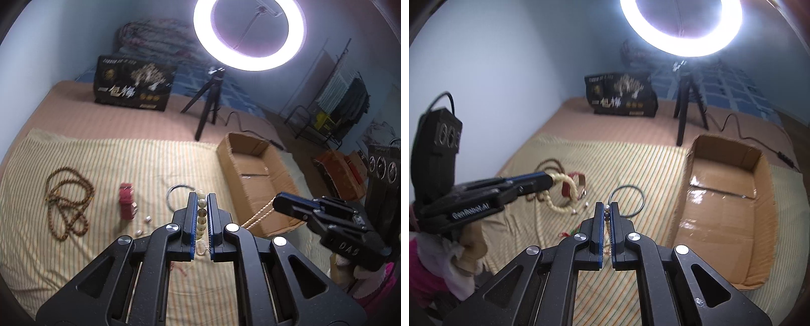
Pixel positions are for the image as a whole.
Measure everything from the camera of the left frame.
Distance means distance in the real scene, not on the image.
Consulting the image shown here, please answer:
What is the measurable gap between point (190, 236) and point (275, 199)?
0.106 metres

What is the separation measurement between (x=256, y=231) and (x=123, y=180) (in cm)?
25.5

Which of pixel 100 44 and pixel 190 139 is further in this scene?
pixel 100 44

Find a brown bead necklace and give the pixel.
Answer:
(67, 201)

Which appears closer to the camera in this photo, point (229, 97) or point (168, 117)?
point (168, 117)

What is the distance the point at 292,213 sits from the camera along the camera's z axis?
124mm

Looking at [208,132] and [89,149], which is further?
[208,132]

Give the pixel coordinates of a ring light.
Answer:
(250, 34)

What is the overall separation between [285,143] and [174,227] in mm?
1646

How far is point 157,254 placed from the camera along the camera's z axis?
0.189 ft

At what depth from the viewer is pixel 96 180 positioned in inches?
9.28

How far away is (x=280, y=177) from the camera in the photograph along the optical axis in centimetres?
38.3

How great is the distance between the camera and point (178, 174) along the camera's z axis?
1.046 feet

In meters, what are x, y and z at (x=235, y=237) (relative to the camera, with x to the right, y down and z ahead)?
(0.018, 0.042, 0.072)

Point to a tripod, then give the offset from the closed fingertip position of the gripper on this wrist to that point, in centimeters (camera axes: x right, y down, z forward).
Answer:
(207,109), offset (1.9, -16.2, 26.7)

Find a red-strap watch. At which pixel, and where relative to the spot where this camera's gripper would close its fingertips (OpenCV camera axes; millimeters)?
(126, 201), offset (-103, 25, 61)

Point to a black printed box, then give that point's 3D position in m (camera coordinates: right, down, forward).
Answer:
(132,87), at (-0.190, -0.196, 0.369)

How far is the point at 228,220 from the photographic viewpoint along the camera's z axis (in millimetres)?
89

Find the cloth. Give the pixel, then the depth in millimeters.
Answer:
(100, 163), 260 millimeters

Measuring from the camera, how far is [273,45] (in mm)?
262

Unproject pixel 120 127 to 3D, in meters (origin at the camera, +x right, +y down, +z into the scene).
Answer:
(-0.201, -0.078, 0.346)

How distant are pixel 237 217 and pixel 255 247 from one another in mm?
251

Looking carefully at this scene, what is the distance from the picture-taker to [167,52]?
2.882 ft
